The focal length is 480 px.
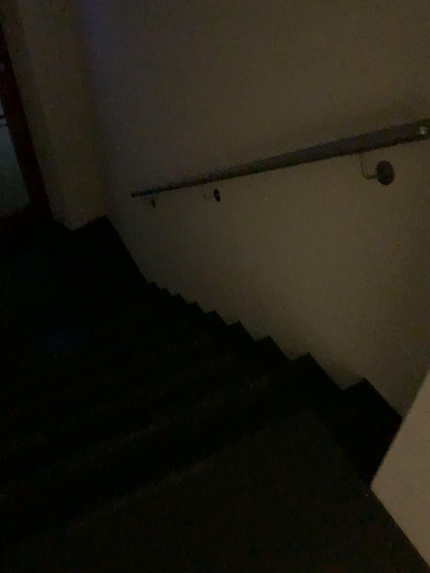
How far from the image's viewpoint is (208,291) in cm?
272

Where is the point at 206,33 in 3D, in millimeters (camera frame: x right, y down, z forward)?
(-31, -939, 1813)

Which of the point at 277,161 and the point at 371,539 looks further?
the point at 277,161

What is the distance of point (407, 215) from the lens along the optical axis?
1.17 m

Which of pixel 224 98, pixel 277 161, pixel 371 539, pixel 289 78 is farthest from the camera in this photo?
pixel 224 98

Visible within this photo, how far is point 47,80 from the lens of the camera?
371 centimetres

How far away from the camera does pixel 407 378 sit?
1.35 m

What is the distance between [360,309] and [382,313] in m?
0.10

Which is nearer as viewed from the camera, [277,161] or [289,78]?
[289,78]

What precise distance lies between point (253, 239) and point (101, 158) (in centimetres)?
282

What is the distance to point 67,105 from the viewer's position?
156 inches

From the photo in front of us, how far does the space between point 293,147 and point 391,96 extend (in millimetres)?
462

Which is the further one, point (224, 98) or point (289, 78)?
point (224, 98)

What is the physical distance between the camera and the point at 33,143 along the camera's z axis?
164 inches

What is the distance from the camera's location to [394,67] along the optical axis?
3.52 feet

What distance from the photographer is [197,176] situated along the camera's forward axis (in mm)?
2297

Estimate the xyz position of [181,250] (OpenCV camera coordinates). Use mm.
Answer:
(-201, -183, 2928)

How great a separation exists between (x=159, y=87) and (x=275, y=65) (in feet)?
3.53

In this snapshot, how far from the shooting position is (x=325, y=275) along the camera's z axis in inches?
62.8

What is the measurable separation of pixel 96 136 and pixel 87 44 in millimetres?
933

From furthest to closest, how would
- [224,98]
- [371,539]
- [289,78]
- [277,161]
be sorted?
[224,98], [277,161], [289,78], [371,539]

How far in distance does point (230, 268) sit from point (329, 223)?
883 millimetres

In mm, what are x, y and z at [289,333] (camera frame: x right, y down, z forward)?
(309, 219, 1969)
